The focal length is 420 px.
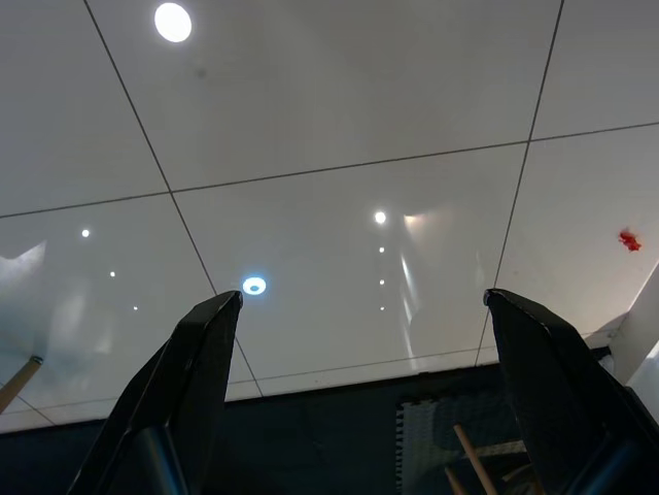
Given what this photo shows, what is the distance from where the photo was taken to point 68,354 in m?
0.991

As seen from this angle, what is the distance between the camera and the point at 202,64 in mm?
597

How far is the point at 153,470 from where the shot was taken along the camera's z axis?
6.9cm

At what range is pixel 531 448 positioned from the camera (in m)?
0.088

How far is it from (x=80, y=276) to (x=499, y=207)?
85.7 centimetres

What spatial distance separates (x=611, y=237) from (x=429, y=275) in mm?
394

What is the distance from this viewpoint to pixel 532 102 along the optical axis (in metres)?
0.685

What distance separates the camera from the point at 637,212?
0.852 metres

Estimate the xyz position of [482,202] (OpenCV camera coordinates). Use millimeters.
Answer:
(302, -79, 812)

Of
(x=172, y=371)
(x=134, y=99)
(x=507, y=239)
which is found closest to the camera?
(x=172, y=371)

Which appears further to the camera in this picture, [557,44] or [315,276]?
[315,276]

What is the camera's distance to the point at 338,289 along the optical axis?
36.04 inches

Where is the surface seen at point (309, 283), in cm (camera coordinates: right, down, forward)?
(-4.1, 8.6, 89.7)

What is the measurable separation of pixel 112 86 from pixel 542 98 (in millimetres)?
676

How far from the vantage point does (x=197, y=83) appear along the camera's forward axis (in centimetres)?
61.3

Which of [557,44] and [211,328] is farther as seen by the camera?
[557,44]

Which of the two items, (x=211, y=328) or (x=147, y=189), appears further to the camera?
(x=147, y=189)

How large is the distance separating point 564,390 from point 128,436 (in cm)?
7.7

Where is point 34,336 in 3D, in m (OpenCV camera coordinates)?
(-0.675, 0.215, 0.949)

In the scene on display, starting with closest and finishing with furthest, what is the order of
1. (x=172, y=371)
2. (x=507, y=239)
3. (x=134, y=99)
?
(x=172, y=371) → (x=134, y=99) → (x=507, y=239)

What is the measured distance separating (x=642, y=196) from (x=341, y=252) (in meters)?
0.617

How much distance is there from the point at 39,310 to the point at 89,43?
2.000 ft

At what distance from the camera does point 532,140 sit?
0.737m
